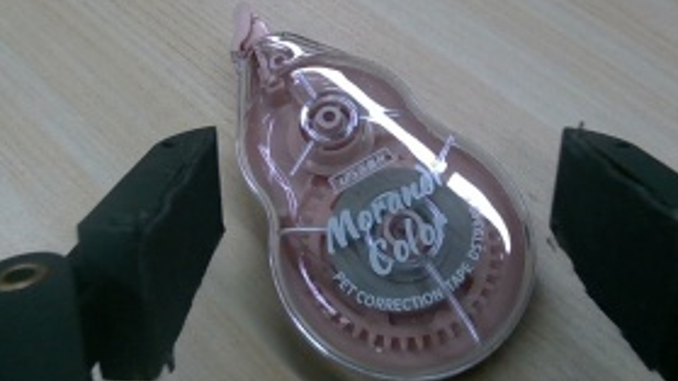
The pink correction tape appears at a camera distance of 9 centimetres.
In the real world, the longest dimension of the pink correction tape is about 7 centimetres.
The pink correction tape has a width of 4 centimetres.
